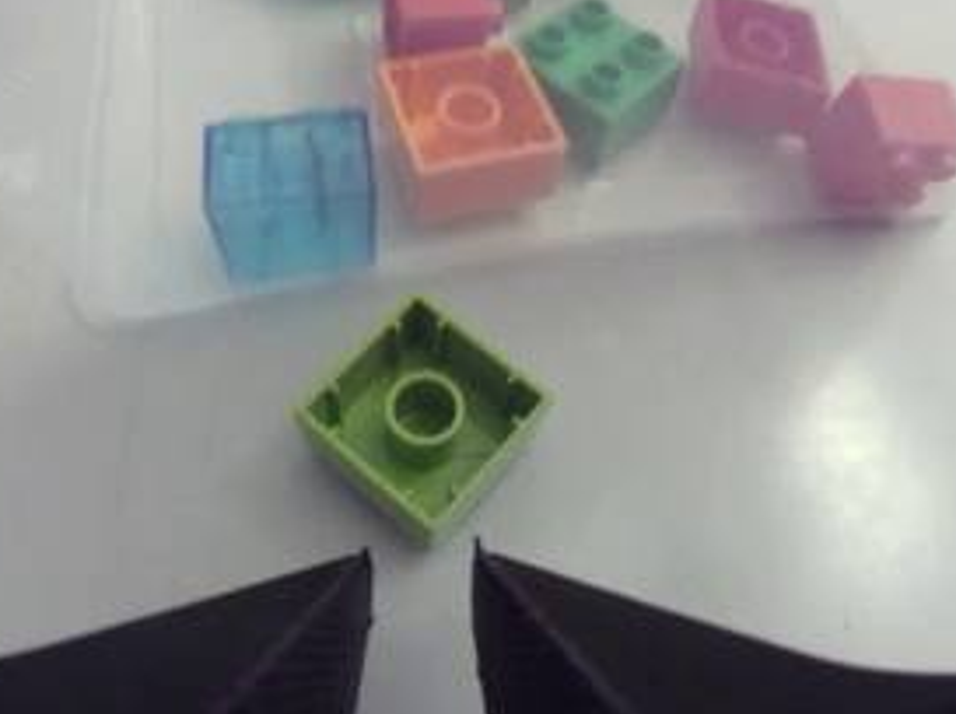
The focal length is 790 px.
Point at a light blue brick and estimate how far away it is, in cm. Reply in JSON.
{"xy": [285, 162], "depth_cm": 14.3}
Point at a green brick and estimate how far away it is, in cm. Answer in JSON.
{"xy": [425, 414], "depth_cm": 14.0}
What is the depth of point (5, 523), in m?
0.143
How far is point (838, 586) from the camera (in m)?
0.142
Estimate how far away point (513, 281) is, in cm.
16.9
